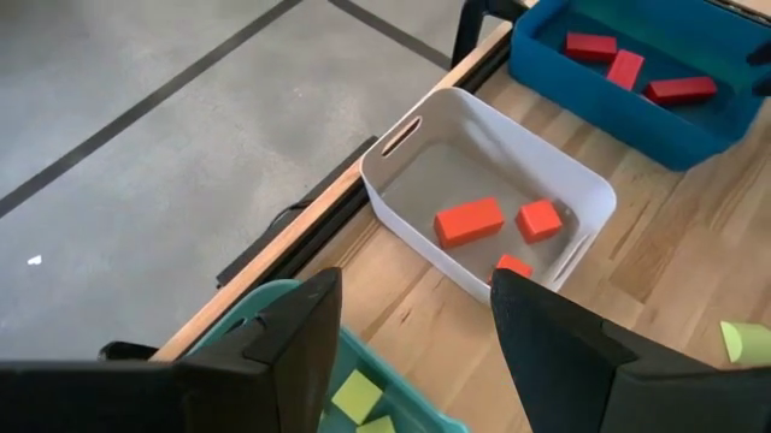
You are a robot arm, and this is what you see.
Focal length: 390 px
For a vector drawn from the small rounded yellow-green block seen at (745, 336) to the cube seen at (539, 223) in image coordinates, does its horizontal component point right or left?
Answer:
left
If the cube seen at (539, 223) were moved to the opposite side of the gripper, would it then be to the left of the gripper from the camera's view?
Answer:
yes
Sweeping upward from the bottom border of the picture, would the cube seen at (539, 223) be reached before the small rounded yellow-green block seen at (745, 336)?
Answer:
no
Trimming the picture strip by strip from its bottom, does the small rounded yellow-green block seen at (745, 336) survive longer than the cube seen at (539, 223)?
Answer:
no
In a left-right flipped copy of this image, is the gripper to the right or left of the small rounded yellow-green block seen at (745, 336)?
Answer:
right
